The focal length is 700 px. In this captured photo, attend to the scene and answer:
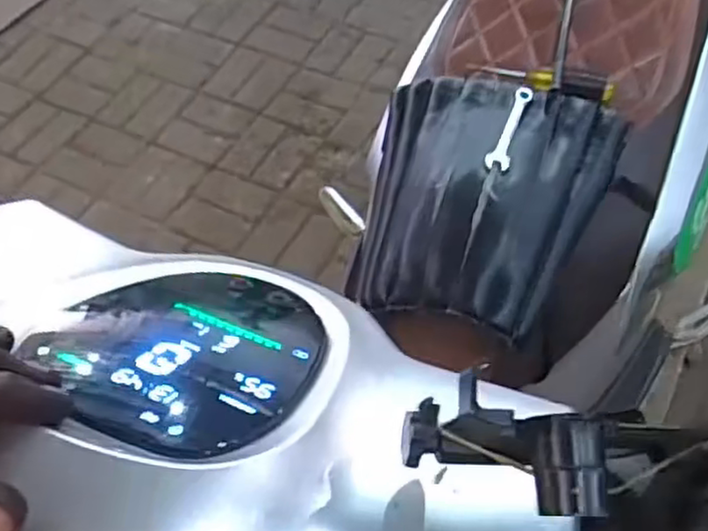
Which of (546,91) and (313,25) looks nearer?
(546,91)

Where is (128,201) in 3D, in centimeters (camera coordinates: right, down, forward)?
(-55.4, -15.8, 176.5)

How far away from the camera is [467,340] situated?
2.199 feet

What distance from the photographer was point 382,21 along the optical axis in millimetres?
2036

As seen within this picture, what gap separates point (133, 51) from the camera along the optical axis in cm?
215.2

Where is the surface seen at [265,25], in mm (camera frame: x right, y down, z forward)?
(-258, -704, 2076)

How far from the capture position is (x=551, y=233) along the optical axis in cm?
68.6

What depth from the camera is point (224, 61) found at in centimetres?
203.1

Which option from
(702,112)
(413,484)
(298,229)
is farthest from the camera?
(298,229)

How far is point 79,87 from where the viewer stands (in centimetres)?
207.1

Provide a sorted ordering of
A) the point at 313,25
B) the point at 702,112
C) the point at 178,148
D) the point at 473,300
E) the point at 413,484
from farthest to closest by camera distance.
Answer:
the point at 313,25 > the point at 178,148 > the point at 702,112 > the point at 473,300 > the point at 413,484

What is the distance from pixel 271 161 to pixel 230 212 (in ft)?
0.582

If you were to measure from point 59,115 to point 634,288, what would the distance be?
1.726 m

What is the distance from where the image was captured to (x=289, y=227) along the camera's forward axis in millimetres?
1617

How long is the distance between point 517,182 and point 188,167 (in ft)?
4.190

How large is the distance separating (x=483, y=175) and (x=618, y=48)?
0.240m

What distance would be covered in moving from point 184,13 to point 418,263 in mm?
1753

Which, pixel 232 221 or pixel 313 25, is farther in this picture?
pixel 313 25

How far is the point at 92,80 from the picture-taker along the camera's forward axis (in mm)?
2089

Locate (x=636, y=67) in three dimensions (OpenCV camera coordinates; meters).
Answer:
(0.314, -0.221, 0.764)

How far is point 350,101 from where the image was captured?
186.9 centimetres

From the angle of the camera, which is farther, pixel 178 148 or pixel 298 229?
pixel 178 148

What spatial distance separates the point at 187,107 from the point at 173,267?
5.486 ft
